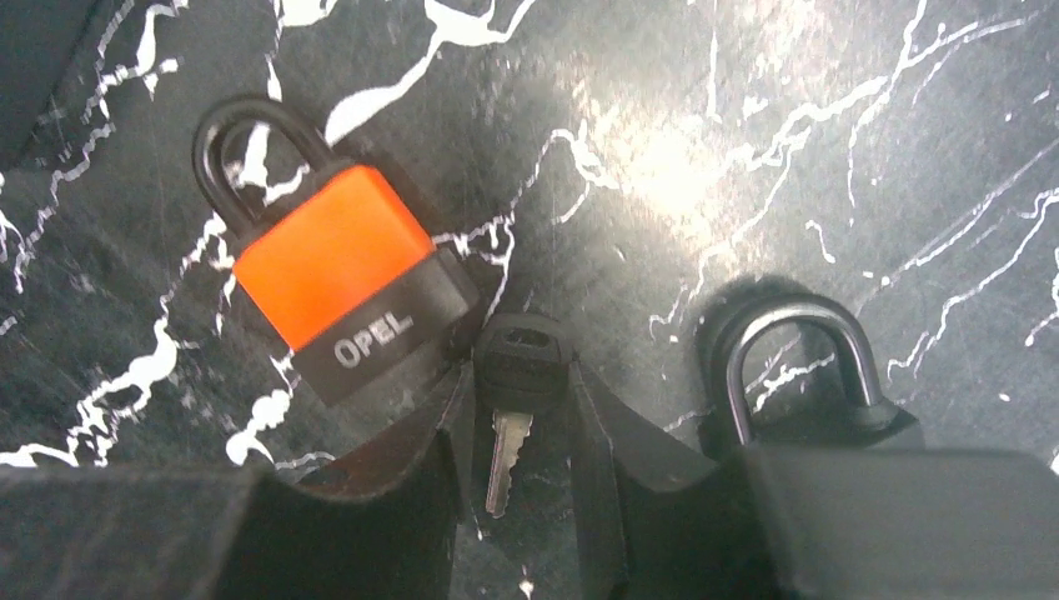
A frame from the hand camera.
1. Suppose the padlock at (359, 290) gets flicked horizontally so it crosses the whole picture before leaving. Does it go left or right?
right
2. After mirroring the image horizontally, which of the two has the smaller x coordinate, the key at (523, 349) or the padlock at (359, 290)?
the key
